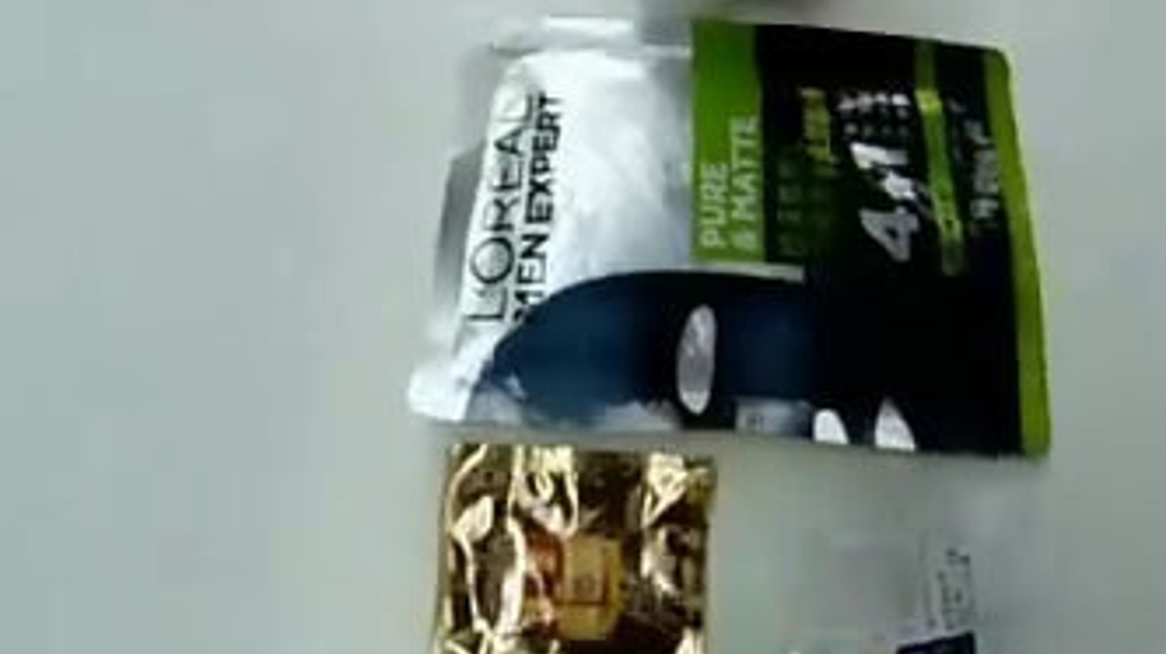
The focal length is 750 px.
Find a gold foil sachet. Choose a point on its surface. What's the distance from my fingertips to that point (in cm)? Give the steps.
Where the fingertips would meet: pixel (552, 648), depth: about 12.4 cm
Gold foil sachet: pixel (568, 543), depth: about 16.7 cm
Forward = object depth - fingertip depth = 16.7 - 12.4 = 4.3 cm
Right of the fingertips: about 0.3 cm
Down from the fingertips: about -0.9 cm
Distance = sqrt(forward^2 + right^2 + down^2) = sqrt(4.3^2 + 0.3^2 + (-0.9)^2) = 4.4 cm
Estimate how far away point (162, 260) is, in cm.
20.1
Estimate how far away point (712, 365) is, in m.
0.170
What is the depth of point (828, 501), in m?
0.163
